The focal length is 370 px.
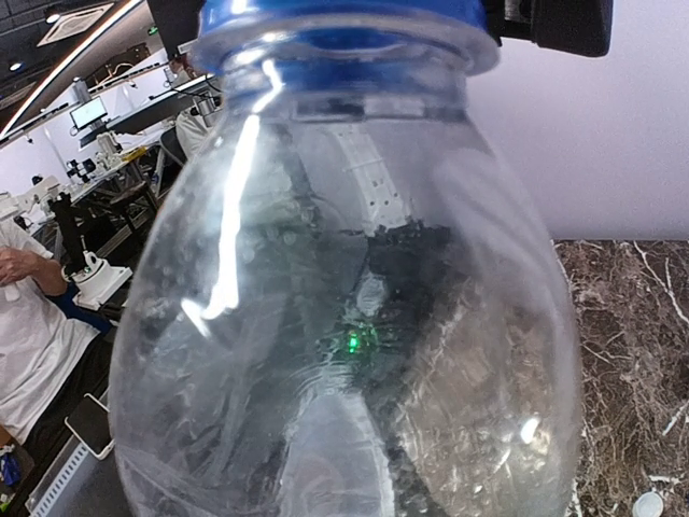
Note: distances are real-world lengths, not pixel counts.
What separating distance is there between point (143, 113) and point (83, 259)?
39.8cm

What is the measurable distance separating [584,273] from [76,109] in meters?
3.475

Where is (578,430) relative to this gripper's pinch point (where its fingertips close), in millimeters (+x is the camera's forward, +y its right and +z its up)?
(221, 268, -136)

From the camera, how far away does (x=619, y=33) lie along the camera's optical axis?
0.360 metres

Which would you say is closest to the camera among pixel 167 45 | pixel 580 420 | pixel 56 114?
pixel 580 420

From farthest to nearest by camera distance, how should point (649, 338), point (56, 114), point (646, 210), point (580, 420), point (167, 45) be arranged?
point (56, 114) → point (167, 45) → point (646, 210) → point (649, 338) → point (580, 420)

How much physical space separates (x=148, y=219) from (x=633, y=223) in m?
3.279

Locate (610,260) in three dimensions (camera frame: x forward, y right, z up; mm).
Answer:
(489, 453, -1)

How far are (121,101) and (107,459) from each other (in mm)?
3538

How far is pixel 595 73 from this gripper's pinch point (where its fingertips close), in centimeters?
60.9

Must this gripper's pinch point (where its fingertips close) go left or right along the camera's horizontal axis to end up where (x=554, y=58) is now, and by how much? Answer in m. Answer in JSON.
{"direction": "right", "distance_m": 0.330}

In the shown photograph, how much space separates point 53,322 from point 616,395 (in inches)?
45.75

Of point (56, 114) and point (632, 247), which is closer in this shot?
point (632, 247)

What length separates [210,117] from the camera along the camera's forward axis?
780mm

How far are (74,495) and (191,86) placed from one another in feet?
2.682

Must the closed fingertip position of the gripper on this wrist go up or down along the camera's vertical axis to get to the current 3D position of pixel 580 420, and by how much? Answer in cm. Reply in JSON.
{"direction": "down", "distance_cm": 12.8}

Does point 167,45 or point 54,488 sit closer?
point 54,488

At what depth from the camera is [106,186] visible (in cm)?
262.7

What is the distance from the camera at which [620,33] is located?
0.359 m

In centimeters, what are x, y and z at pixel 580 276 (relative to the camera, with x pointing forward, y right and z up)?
(48.8, 38.4, -2.6)

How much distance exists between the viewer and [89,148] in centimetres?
257.5

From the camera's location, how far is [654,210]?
0.482 meters

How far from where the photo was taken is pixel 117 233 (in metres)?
2.950

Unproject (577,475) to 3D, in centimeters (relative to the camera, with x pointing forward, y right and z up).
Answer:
(27.7, 24.9, -22.2)

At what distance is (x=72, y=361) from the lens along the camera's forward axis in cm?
74.1

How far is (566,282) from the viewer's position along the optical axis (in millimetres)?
489

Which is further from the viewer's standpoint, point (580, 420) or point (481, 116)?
point (481, 116)
